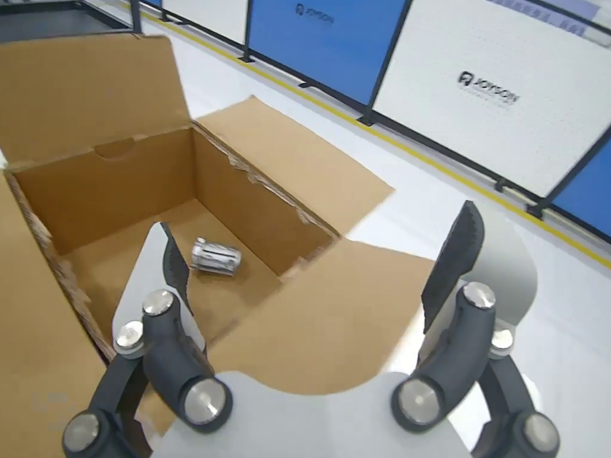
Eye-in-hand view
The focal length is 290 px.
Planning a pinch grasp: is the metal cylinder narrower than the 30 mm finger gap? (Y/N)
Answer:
N
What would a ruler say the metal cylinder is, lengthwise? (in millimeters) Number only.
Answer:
68
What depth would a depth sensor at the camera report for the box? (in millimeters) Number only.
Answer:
379
